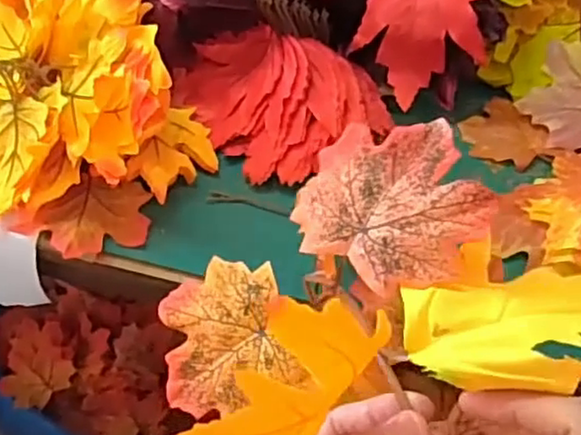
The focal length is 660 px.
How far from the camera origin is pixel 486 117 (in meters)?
0.492

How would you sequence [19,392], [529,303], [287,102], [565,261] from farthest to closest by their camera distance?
1. [19,392]
2. [287,102]
3. [565,261]
4. [529,303]

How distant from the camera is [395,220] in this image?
0.932ft

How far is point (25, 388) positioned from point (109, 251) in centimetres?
49.7

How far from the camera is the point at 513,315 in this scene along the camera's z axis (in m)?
0.267

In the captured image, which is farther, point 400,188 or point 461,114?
point 461,114

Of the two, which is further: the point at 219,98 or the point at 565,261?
the point at 219,98

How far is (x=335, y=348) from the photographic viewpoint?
0.233m

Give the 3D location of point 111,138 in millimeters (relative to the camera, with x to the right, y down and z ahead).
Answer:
(-121, -53, 437)

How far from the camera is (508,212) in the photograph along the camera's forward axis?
0.443 metres

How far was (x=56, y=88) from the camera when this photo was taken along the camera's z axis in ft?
1.456

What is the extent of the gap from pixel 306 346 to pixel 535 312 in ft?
0.327

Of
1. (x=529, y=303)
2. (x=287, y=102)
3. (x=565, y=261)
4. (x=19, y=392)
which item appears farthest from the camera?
(x=19, y=392)

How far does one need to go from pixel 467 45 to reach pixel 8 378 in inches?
27.34

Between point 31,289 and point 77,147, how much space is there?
0.121 m

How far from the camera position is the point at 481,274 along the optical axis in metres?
0.286

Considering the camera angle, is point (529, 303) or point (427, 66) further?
point (427, 66)

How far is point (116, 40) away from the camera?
16.90 inches

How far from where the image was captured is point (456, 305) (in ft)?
0.884

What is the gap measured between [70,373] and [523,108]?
25.34 inches

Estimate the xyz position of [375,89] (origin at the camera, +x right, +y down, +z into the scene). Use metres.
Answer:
(0.063, -0.095, 0.490)

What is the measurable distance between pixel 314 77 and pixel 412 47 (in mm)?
71

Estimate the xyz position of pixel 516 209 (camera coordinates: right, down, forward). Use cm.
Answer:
(14.7, -0.6, 44.1)
